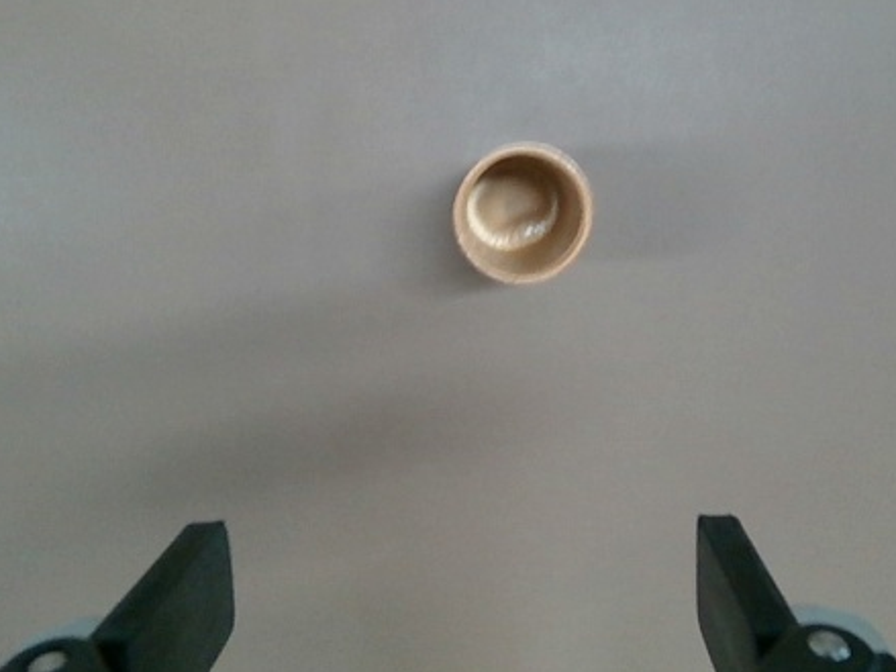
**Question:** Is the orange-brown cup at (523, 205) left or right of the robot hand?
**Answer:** Right.

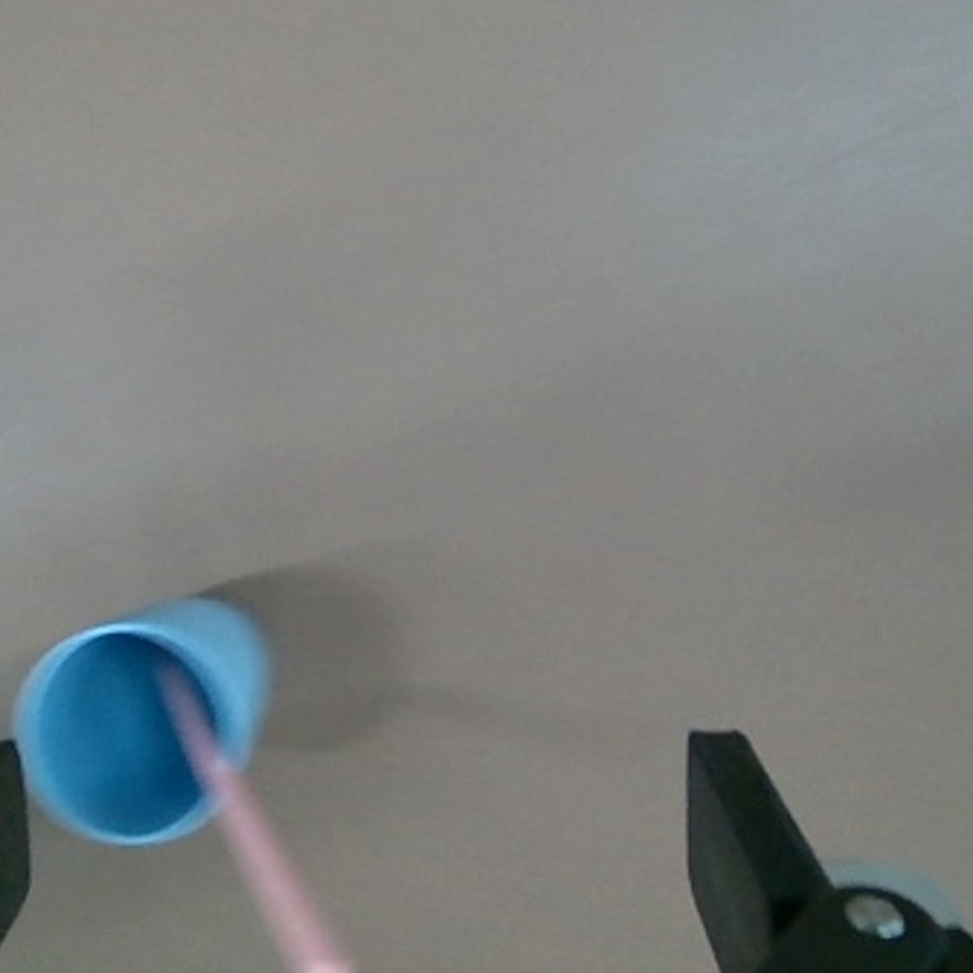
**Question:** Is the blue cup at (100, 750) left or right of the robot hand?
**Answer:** Left.

